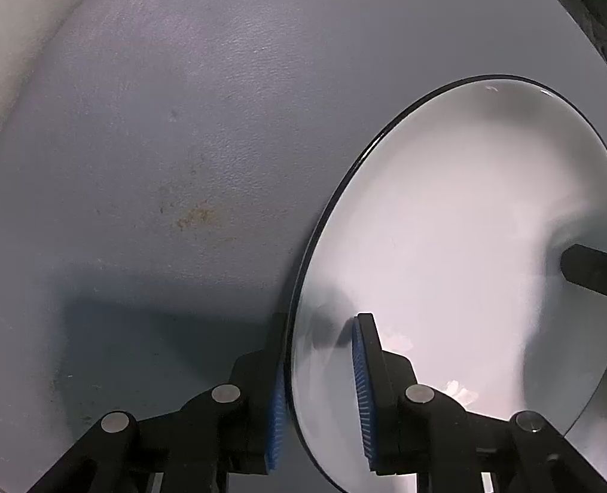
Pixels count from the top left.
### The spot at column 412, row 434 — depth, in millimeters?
About 70 millimeters.

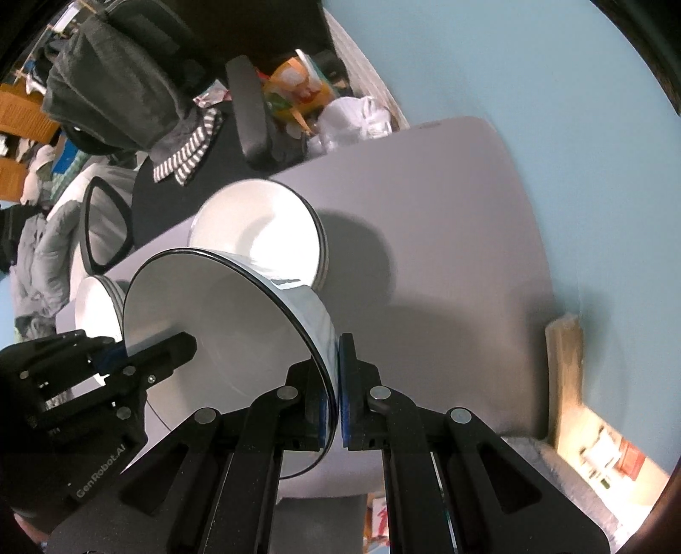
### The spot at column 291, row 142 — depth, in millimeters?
About 812 millimeters.

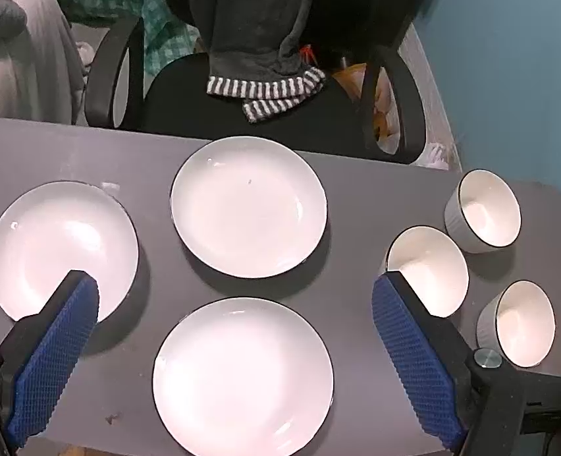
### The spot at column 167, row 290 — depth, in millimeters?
About 426 millimeters.

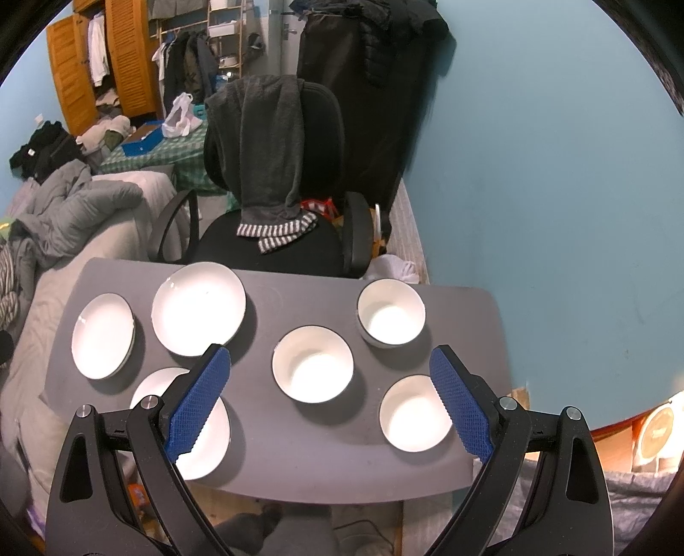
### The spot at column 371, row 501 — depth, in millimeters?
About 280 millimeters.

